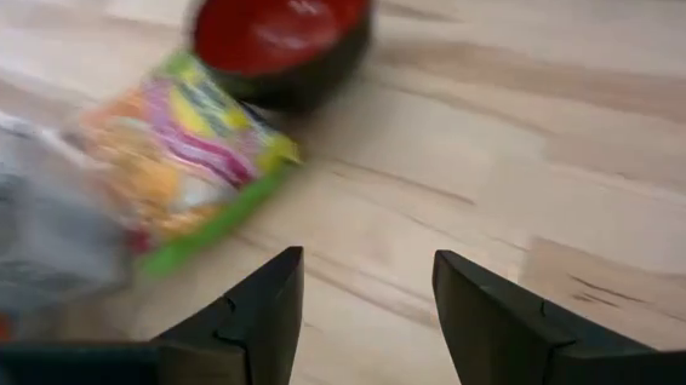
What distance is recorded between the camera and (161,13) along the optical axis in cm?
37.2

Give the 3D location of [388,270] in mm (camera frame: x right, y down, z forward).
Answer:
(24, 42, 214)

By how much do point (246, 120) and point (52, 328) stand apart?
0.601ft

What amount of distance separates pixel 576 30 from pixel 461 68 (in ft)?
0.245

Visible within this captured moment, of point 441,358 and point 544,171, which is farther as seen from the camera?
point 544,171

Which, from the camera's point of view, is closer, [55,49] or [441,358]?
[441,358]

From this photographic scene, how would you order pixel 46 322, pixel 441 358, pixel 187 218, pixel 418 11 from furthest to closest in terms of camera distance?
pixel 418 11, pixel 46 322, pixel 187 218, pixel 441 358

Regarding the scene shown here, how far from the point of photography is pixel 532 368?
0.062 metres

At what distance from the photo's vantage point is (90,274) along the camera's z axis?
8.27 inches

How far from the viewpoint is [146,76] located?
337mm

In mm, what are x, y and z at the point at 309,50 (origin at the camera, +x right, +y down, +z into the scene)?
(-21, -88, 245)

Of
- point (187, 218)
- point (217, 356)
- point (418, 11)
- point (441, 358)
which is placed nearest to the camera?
point (217, 356)

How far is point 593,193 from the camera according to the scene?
0.207 metres

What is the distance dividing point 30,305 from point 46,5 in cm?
39.5

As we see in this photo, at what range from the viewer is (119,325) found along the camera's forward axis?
0.233m

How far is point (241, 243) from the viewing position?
0.792ft

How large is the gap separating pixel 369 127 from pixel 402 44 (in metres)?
0.074

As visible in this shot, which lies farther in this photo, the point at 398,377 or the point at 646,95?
the point at 646,95

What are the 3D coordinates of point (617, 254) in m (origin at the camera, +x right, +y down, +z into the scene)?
(0.133, 0.030, 0.192)

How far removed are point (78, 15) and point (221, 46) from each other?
27.6 centimetres

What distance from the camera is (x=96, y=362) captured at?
3.4cm

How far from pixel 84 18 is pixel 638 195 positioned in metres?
0.499

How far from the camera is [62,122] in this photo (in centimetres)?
33.6
